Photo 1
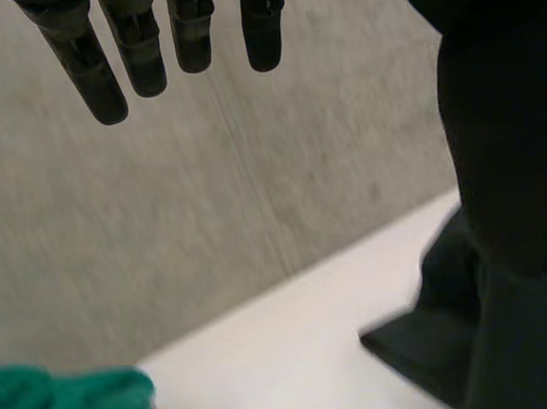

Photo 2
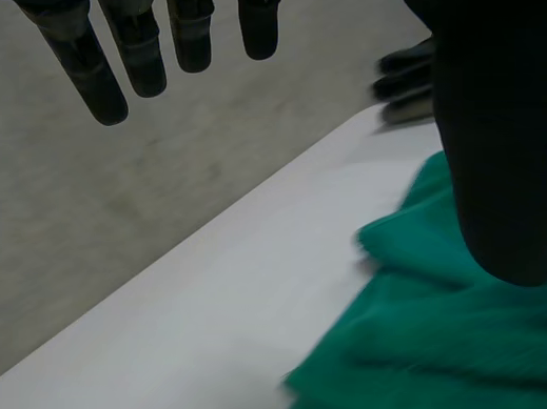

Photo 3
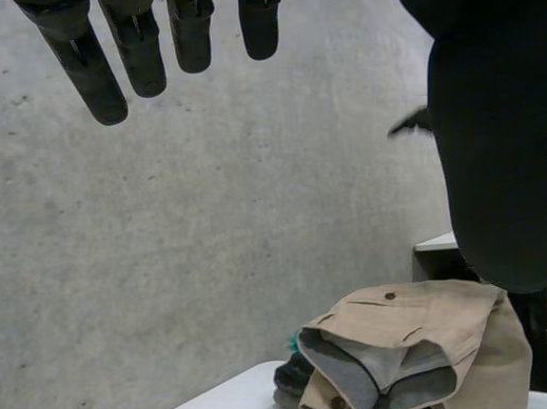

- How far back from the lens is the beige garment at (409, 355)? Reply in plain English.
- The depth is 50.4 centimeters.
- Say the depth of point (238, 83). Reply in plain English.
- Maybe 104.1 centimeters.
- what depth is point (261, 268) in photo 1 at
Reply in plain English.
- About 68.7 centimeters.
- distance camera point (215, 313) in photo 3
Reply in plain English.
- Point (215, 313) in photo 3 sits about 88.3 centimeters away.
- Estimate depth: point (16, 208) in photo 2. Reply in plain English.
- That's 57.2 centimeters.
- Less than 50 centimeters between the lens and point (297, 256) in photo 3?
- No.
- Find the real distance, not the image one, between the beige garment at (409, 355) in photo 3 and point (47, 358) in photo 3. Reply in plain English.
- I get 52.8 centimeters.
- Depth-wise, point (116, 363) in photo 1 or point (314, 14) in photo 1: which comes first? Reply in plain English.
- Pretty sure it's point (116, 363) in photo 1.
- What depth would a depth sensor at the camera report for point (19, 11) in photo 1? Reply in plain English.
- Estimated at 54.4 centimeters.
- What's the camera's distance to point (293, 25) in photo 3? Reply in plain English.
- The depth is 126.6 centimeters.
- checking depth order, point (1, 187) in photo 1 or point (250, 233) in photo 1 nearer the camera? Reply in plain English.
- That would be point (1, 187) in photo 1.
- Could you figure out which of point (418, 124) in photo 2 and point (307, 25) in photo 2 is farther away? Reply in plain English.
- Point (307, 25) in photo 2, by depth.
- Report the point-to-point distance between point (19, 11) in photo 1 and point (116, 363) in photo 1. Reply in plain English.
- I'd say 50.1 centimeters.
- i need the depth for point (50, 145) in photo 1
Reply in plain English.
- Somewhere near 55.9 centimeters.
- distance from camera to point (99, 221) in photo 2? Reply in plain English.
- Close to 63.9 centimeters.
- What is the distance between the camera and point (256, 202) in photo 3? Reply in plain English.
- Approximately 103.2 centimeters.
